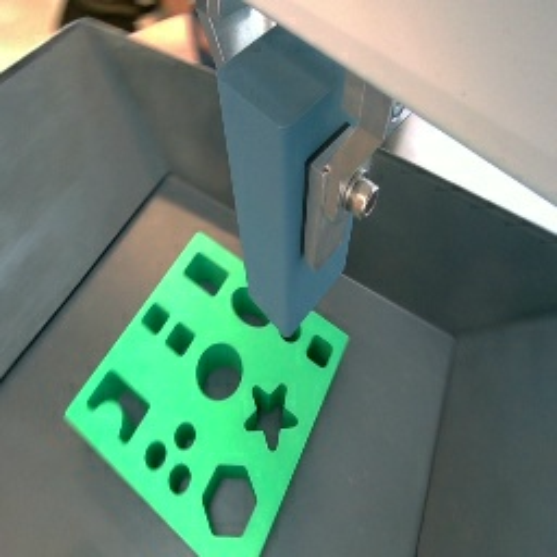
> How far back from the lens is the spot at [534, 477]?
31.6 centimeters.
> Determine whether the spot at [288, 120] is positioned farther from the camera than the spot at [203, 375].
Nope.
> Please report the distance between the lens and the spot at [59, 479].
37.4 centimeters.
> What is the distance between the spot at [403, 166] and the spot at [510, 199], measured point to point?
16.7 centimeters.
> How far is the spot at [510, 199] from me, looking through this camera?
44.9 centimeters.
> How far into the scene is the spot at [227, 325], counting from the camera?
40.9 centimeters.
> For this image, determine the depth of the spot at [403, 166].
40.5 centimeters.
